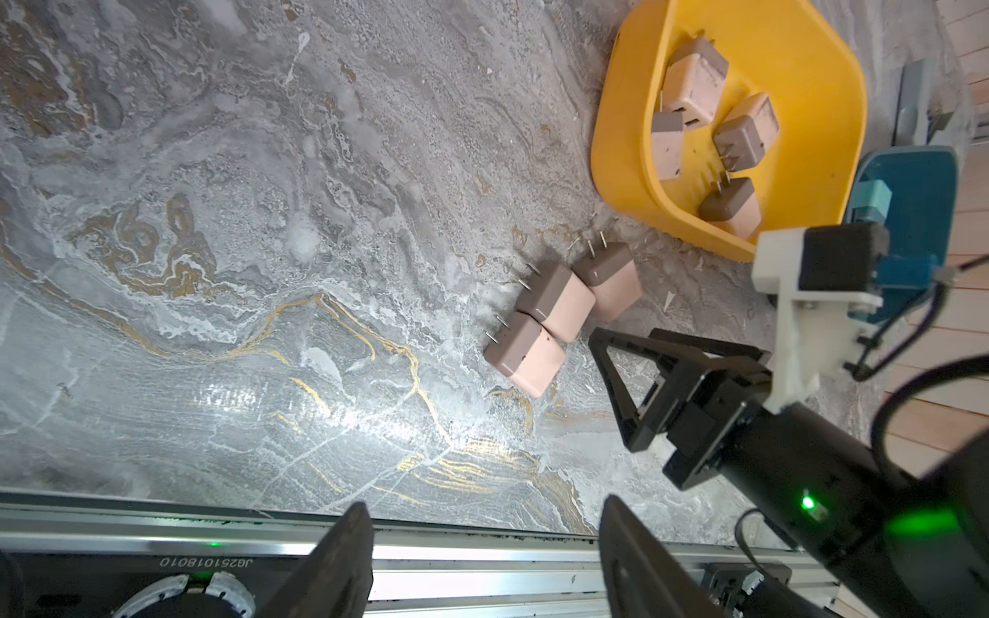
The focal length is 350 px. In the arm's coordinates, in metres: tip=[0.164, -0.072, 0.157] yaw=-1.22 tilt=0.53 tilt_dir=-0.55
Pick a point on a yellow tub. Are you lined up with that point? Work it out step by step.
Yellow tub: at (788, 56)
Where the gripper would land: (393, 367)
Gap right in the picture ≈ 0.306 m
Gap up in the picture ≈ 0.210 m
Picture right, in the arm's axes = (cos(yaw), sin(yaw)) = (cos(-1.22), sin(-1.22)) = (0.344, -0.939)
Picture up, in the arm's axes = (-sin(yaw), cos(yaw)) = (0.939, 0.344)
Move = gap right * picture right + gap up * picture up = 0.306 * (0.344, -0.939) + 0.210 * (0.939, 0.344) = (0.302, -0.215) m
New position = tip + move = (0.164, -0.072) + (0.302, -0.215) = (0.466, -0.287) m
Length of the move = sqrt(0.302^2 + (-0.215)^2) = 0.371 m
Lined up (within 0.02 m)? 0.371 >= 0.02, so no
